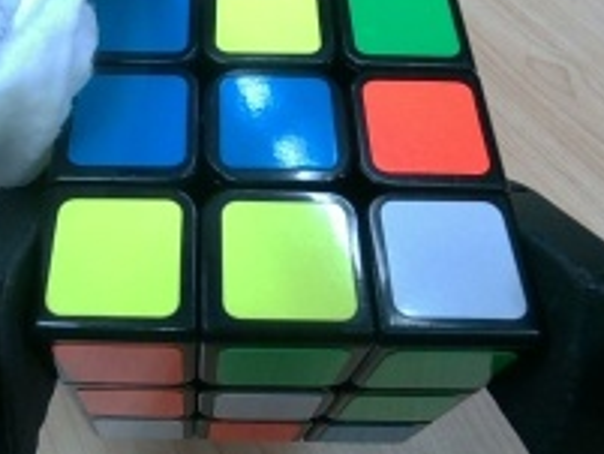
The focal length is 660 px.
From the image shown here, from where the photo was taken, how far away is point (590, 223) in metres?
0.210

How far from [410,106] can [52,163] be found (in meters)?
0.041

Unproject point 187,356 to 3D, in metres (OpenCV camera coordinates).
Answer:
(-0.012, 0.013, 0.067)

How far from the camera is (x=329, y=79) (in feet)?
0.256

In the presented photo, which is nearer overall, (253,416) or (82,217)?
(82,217)

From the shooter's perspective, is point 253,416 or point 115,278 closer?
point 115,278

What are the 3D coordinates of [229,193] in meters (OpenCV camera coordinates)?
(-0.008, -0.004, 0.069)

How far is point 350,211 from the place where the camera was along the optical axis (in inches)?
2.77

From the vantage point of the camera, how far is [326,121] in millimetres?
75

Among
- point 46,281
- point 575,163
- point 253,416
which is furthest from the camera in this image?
point 575,163

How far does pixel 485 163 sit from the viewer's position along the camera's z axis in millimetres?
75

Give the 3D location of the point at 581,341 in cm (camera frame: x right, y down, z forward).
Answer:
(2.6, 1.1, 6.7)

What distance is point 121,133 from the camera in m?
0.071

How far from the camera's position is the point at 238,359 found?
6.8cm

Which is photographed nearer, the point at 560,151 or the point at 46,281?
the point at 46,281

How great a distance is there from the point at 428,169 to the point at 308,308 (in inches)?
0.84

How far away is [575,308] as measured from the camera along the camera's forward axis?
67 millimetres

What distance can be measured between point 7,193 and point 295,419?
0.050 metres

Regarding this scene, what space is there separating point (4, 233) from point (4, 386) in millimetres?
15

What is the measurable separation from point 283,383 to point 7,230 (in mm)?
35

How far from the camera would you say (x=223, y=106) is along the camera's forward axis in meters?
0.074

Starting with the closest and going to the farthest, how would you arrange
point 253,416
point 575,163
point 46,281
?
point 46,281 → point 253,416 → point 575,163
